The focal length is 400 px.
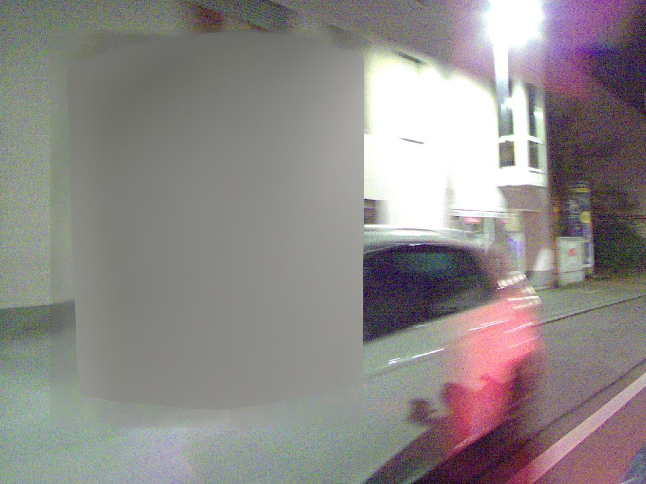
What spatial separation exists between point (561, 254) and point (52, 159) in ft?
46.4

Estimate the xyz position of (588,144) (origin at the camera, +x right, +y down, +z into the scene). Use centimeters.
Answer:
(1461, -518, 2129)

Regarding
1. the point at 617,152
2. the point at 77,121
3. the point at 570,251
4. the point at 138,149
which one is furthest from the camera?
the point at 617,152

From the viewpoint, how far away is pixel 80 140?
17.6ft

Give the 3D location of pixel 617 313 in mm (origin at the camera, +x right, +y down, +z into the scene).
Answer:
(6294, 1466, 8302)

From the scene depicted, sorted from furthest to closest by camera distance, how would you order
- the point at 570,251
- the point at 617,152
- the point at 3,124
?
the point at 617,152, the point at 570,251, the point at 3,124

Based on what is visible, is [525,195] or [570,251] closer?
[525,195]

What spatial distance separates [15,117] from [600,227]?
21.8 meters

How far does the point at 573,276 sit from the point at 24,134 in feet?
50.2

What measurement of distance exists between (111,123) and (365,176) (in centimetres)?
455

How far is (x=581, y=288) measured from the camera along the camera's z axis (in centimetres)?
1209

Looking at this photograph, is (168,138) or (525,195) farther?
(525,195)

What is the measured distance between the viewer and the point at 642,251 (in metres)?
17.9

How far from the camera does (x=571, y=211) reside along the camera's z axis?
54.3ft

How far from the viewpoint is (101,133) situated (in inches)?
216

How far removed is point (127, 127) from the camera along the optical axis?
5.66 meters

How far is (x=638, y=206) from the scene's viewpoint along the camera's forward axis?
775 inches

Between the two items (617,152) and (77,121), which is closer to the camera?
(77,121)

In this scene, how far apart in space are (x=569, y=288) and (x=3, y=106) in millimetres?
13767

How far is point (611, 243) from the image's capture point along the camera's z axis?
1793 centimetres

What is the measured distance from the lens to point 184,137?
610 cm

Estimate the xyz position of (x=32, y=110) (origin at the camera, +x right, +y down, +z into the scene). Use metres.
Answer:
(-3.56, -1.56, 5.08)

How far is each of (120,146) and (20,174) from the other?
1168 millimetres
